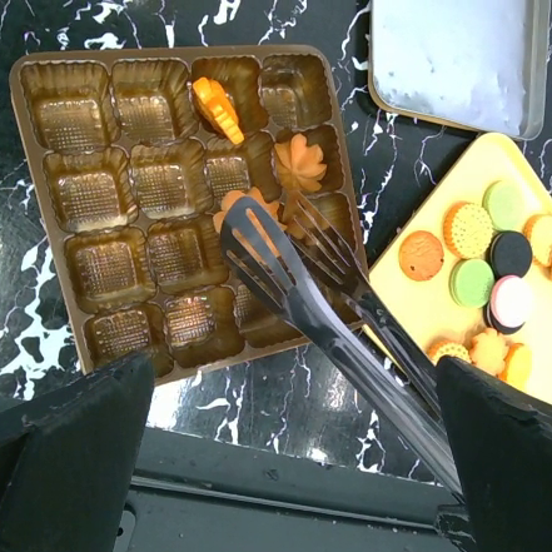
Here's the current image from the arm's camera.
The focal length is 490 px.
Since the orange fish-like cookie at (217, 109) won't move, the cookies must go to the left in the image to meet it.
If the brown tray at (20, 75) were picked up and set down at the grey tin lid, it would have traveled across the image to the right.
the brown tray at (20, 75) is the destination; in depth from the camera, the cookies goes closer
Toward the orange flower cookie at (299, 162), the grey tin lid must move in the image in this vertical direction: down.
The orange flower cookie at (299, 162), as compared with the brown tray at (20, 75), is found further to the right in the image.
The vertical direction in the picture that takes the orange flower cookie at (299, 162) to the cookies is down.
